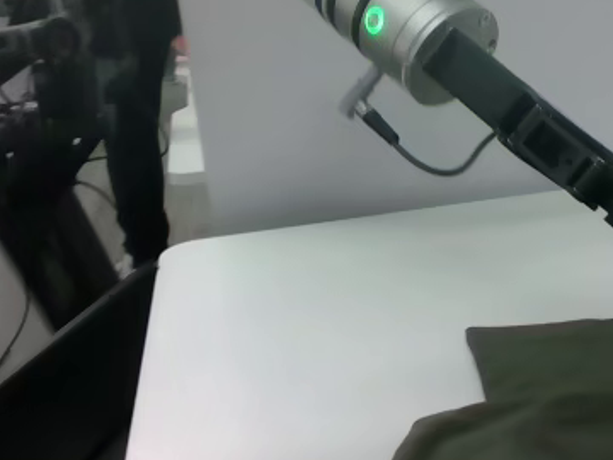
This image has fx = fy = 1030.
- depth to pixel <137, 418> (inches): 24
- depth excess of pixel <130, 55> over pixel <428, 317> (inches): 50
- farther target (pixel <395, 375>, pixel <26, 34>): pixel <26, 34>
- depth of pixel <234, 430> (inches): 23
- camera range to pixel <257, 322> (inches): 28
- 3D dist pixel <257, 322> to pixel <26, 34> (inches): 43
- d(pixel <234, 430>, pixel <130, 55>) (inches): 58
